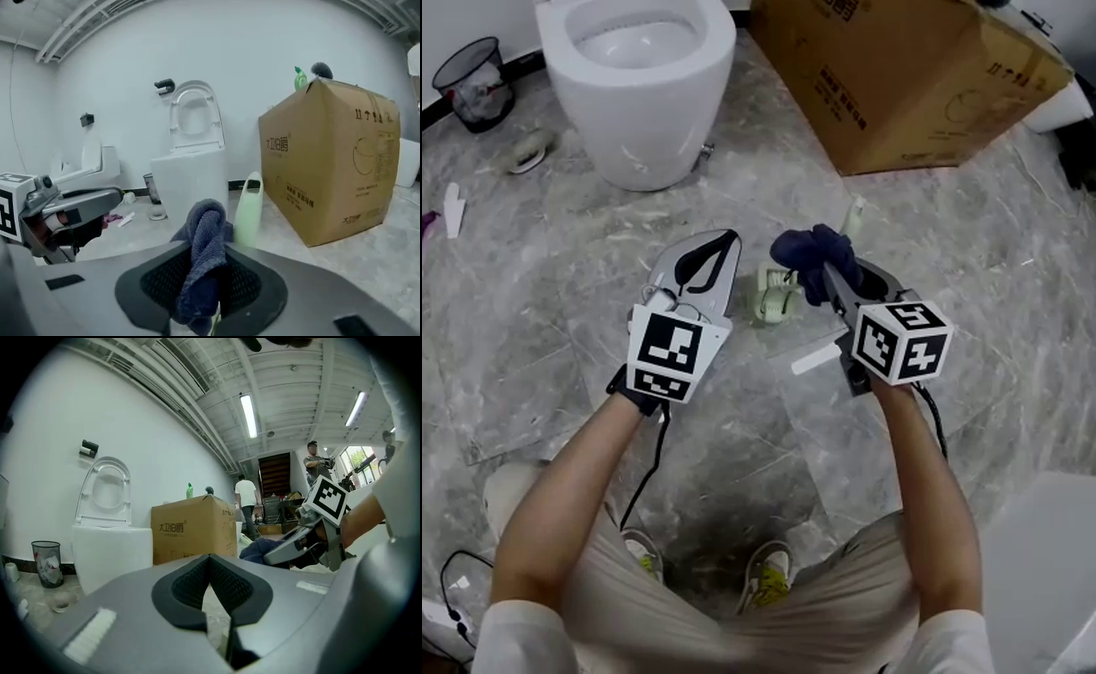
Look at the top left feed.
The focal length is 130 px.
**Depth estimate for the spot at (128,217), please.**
Approximately 83.6 cm.

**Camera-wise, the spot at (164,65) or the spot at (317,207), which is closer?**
The spot at (317,207).

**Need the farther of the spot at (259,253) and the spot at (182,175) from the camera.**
The spot at (182,175).

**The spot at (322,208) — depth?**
Approximately 37.8 cm.

